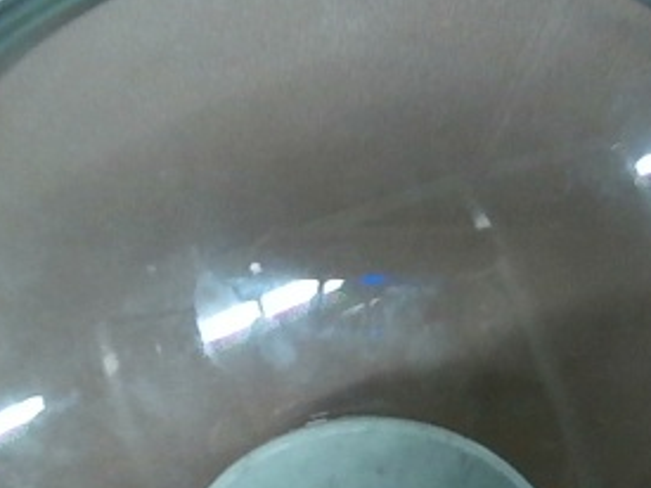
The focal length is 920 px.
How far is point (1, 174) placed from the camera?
0.619 ft

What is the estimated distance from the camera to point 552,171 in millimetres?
180

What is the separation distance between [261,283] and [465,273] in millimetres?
42

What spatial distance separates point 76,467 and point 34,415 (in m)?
0.01

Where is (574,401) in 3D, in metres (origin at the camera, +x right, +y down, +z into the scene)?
(0.053, 0.033, 0.189)

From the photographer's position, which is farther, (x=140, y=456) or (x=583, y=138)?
(x=140, y=456)

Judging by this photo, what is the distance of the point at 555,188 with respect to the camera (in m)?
0.18

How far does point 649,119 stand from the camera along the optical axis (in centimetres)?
17.5

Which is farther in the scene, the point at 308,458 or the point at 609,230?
the point at 609,230

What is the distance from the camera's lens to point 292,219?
187 millimetres

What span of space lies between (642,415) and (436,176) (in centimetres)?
6.8

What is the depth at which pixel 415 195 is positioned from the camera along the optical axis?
0.18 m

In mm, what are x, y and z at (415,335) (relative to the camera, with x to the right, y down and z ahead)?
(19, 19, 189)

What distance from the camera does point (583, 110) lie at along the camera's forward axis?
176mm

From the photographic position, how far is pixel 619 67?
17.3cm

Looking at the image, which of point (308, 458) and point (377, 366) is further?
point (377, 366)

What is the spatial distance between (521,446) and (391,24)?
9.0cm

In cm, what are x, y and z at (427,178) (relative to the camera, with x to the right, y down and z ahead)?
(2.1, -1.3, 18.3)

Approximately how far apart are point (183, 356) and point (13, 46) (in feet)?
0.22

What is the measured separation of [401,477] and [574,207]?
0.211 ft

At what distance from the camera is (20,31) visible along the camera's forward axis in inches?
7.11
